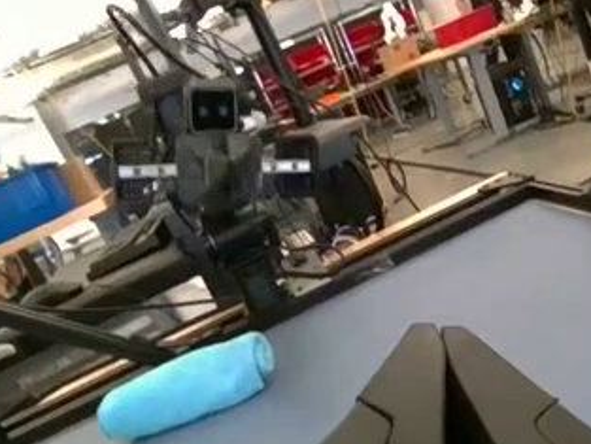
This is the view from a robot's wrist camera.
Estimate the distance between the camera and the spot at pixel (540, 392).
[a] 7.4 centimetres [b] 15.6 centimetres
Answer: a
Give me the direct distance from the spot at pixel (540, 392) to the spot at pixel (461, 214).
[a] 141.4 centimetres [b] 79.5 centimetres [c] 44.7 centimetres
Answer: b
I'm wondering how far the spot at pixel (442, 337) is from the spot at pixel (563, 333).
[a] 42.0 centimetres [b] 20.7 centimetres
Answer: a
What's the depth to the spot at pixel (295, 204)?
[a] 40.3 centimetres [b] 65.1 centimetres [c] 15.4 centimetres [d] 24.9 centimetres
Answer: b
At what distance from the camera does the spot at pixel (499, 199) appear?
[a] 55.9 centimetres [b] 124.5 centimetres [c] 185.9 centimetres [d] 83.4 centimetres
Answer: d
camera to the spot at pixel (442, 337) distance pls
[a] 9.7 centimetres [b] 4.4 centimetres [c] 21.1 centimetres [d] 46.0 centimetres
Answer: a
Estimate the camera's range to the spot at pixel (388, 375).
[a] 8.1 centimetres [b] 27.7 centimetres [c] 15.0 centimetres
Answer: a
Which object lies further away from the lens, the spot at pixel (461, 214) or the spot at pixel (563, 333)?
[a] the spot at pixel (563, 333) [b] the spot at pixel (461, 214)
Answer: b
